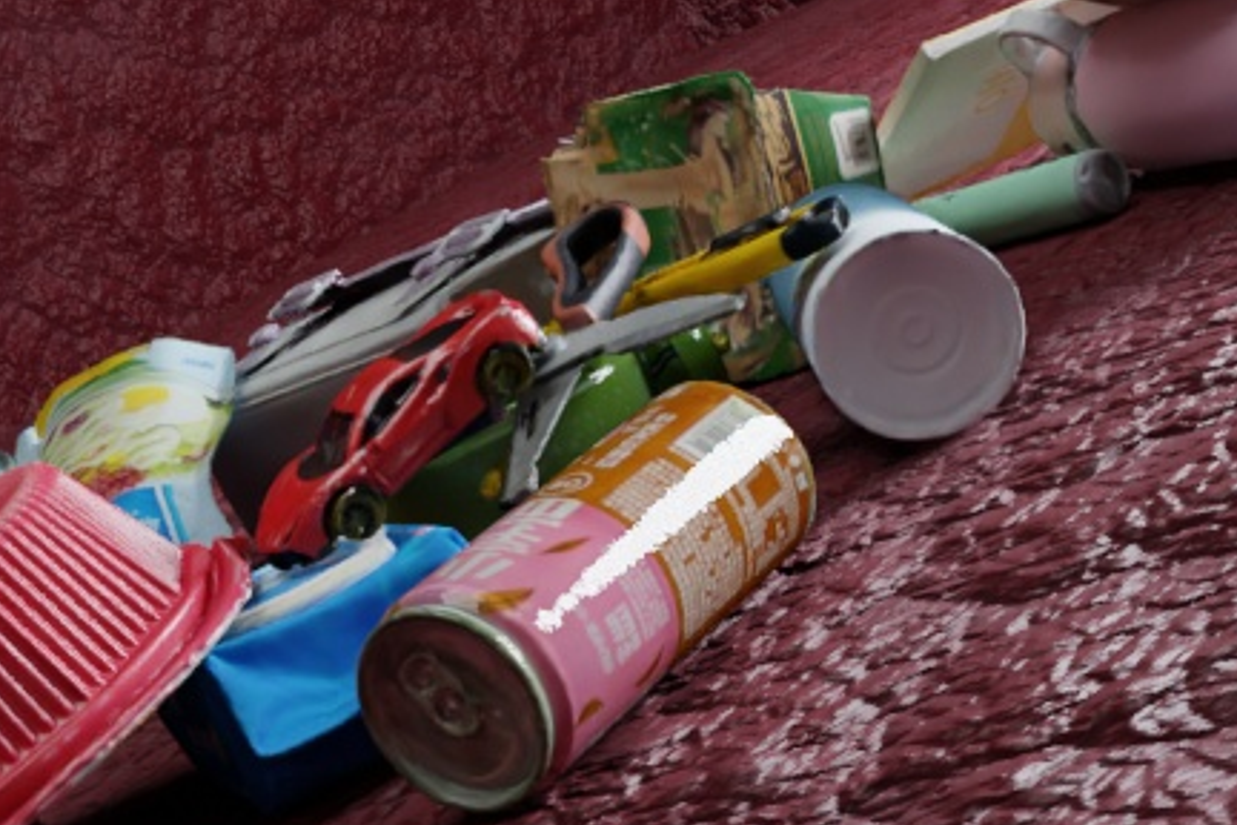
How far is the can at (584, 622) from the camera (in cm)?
67.5
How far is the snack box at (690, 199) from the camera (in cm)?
105.6
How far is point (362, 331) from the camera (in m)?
1.097
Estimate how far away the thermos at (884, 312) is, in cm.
87.6
